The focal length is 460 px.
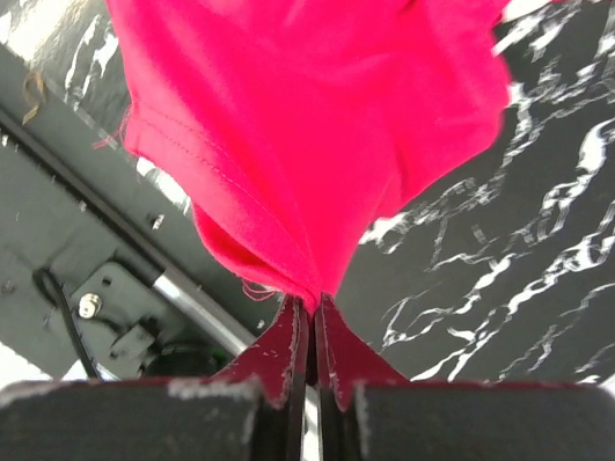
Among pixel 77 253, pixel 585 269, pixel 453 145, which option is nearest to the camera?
pixel 453 145

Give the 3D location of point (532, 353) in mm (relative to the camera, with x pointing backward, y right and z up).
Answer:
(-358, 182, -100)

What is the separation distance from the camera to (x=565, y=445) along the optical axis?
29mm

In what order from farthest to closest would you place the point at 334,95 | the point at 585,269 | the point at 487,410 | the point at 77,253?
the point at 585,269
the point at 77,253
the point at 334,95
the point at 487,410

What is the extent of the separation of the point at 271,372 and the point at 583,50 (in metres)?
0.312

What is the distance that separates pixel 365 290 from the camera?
330 mm

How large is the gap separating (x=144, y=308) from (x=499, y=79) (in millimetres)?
272

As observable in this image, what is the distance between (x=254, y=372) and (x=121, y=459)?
51mm

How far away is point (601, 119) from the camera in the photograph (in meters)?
0.303

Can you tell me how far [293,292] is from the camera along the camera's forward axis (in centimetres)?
13.2

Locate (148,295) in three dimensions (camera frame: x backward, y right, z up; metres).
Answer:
(-0.311, -0.108, -0.045)

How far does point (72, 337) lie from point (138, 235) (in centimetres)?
8.4

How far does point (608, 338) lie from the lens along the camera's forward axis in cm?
35.9

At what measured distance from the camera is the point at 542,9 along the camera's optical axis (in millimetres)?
279

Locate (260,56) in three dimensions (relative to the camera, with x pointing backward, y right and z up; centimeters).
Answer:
(-24.5, -2.5, 9.3)

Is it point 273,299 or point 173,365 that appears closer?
point 173,365

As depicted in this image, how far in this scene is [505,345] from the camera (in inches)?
13.93

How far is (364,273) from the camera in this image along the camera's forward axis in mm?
325

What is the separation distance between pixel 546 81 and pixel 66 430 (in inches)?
13.09

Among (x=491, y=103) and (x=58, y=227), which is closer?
(x=491, y=103)

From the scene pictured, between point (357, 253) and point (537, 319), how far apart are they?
0.158 metres

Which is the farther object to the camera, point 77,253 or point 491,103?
point 77,253

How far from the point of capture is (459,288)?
1.100 feet
